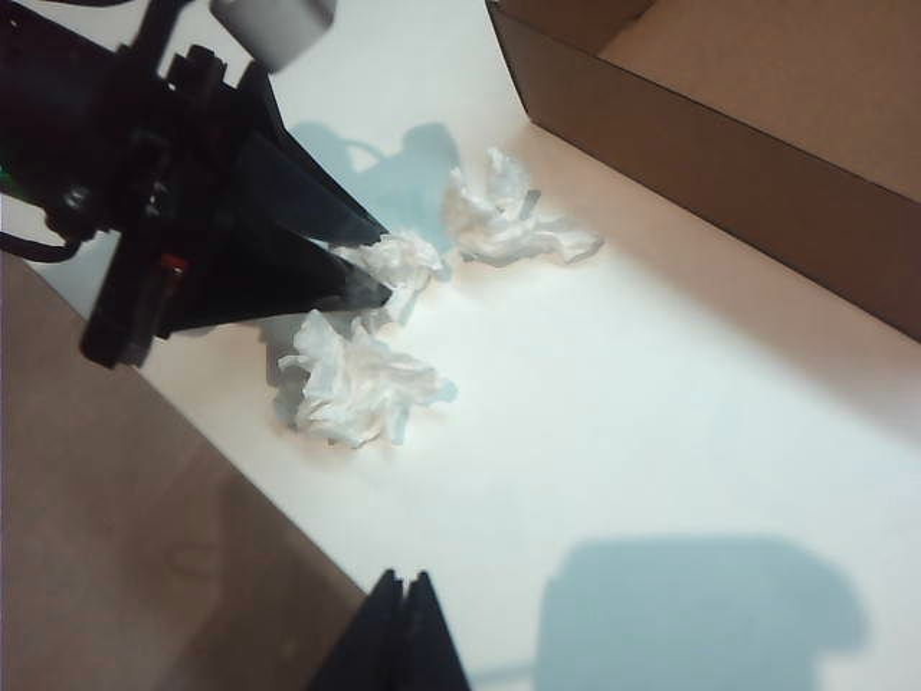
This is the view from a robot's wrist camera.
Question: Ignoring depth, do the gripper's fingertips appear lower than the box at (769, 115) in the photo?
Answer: Yes.

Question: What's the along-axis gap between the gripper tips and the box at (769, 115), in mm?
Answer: About 208 mm.

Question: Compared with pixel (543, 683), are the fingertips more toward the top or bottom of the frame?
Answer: Top.

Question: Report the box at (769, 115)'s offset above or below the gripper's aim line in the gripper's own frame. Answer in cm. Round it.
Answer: Up 2 cm.

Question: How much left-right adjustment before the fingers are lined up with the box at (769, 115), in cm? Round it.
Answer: Right 12 cm.

